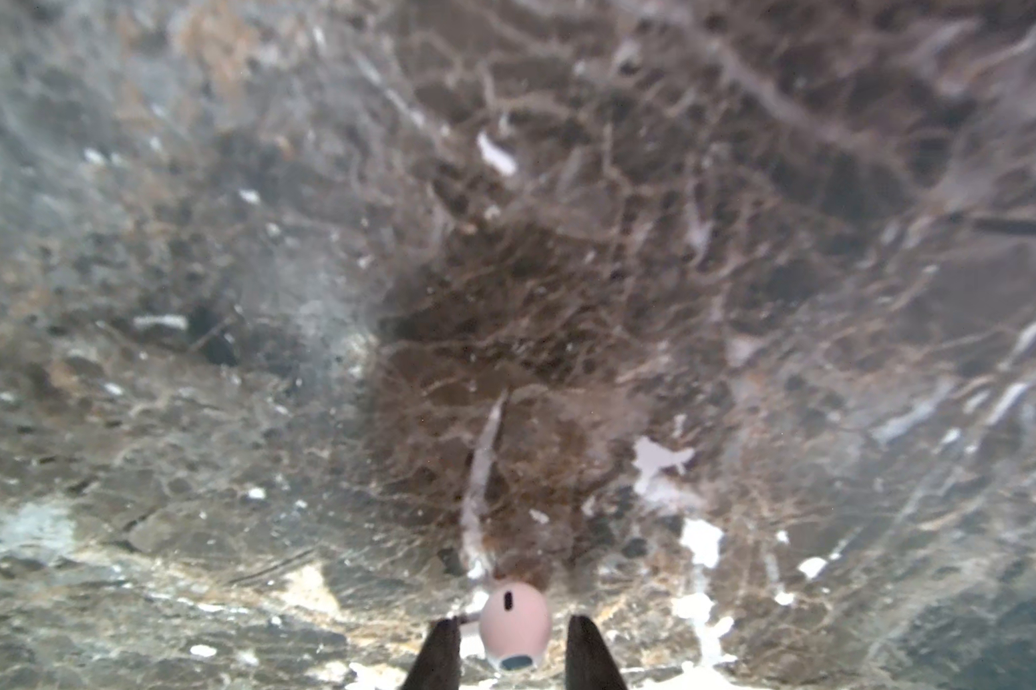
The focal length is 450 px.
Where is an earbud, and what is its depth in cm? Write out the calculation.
Position in the image: (517, 611)
Endpoints: (479, 626), (551, 626)
Span in the image = 551 - 479 = 72 px
Physical span ≈ 1.4 cm
Distance = focal length · physical span / span in the image = 450 · 1.4 / 72 = 8.8 cm
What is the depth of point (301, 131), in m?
0.060
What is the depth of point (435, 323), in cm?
7.3
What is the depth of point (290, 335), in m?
0.073
